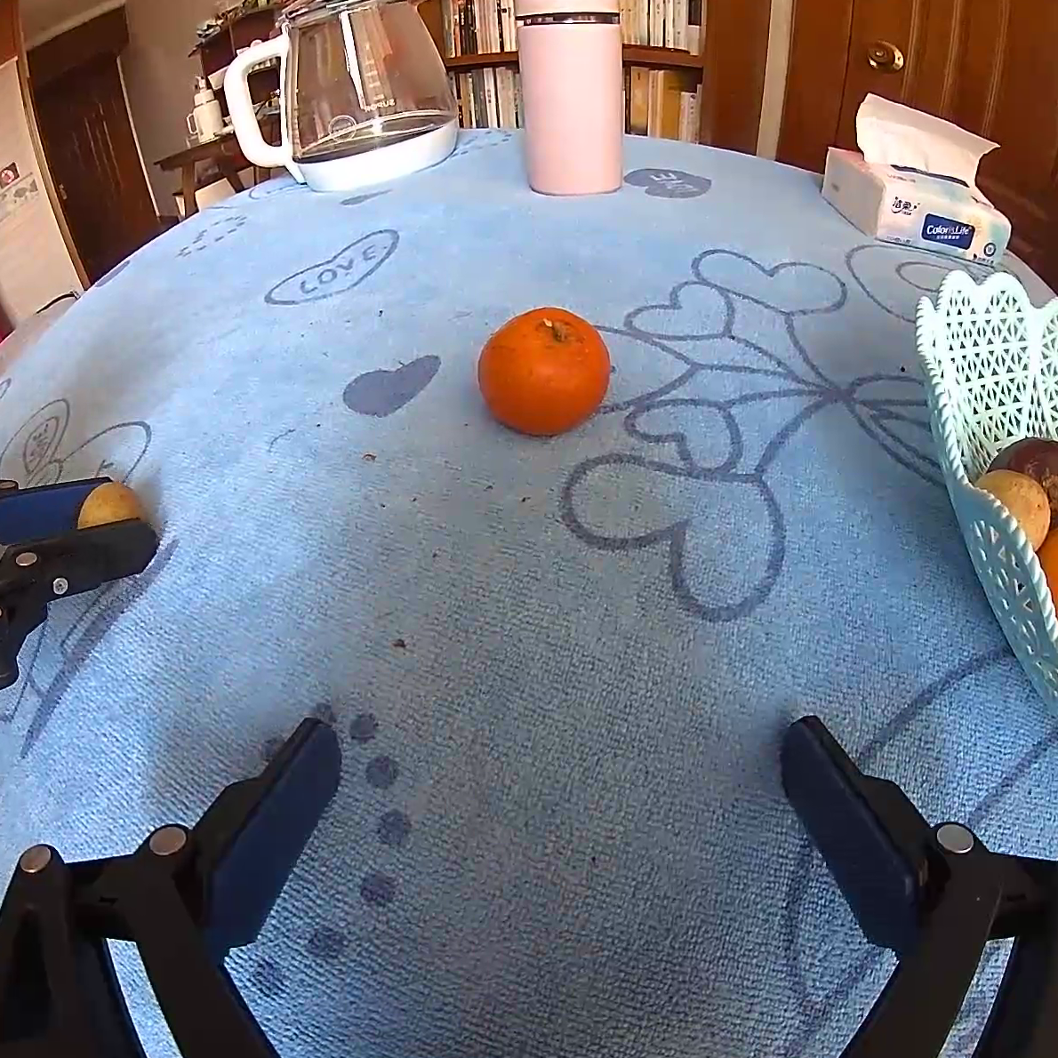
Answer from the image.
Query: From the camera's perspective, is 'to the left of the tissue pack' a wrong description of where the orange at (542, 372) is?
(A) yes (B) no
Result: B
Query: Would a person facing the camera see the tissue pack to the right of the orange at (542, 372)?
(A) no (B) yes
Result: A
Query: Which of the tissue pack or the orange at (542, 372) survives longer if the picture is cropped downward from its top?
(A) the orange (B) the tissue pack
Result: A
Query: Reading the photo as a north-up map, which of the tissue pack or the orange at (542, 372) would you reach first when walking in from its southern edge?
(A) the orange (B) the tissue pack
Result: A
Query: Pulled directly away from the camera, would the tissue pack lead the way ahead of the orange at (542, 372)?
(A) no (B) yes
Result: B
